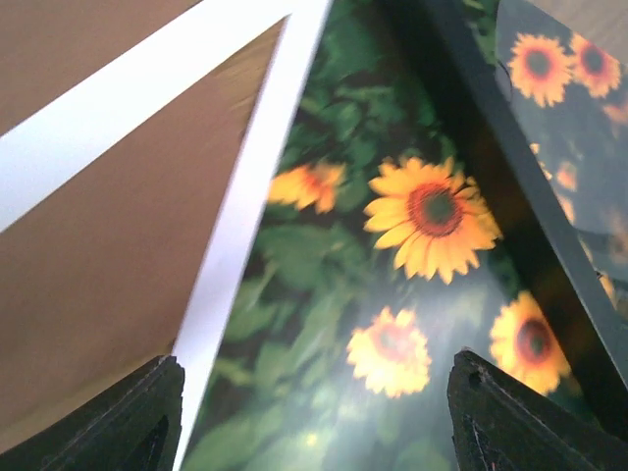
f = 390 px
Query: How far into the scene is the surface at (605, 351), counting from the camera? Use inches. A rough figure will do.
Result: 7 inches
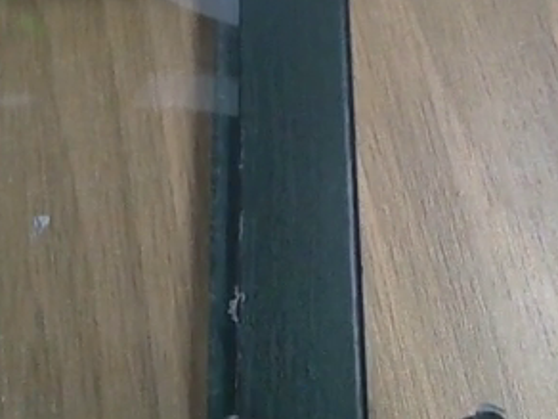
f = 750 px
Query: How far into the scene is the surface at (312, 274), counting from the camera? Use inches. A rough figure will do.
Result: 4 inches
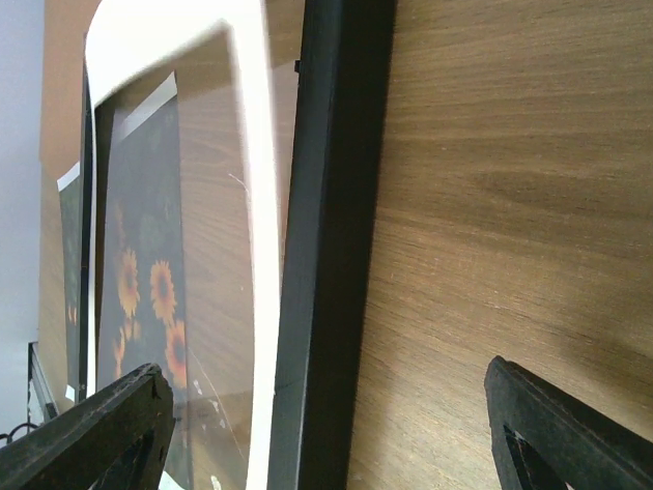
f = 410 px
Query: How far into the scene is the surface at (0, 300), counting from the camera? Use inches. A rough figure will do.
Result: 29 inches
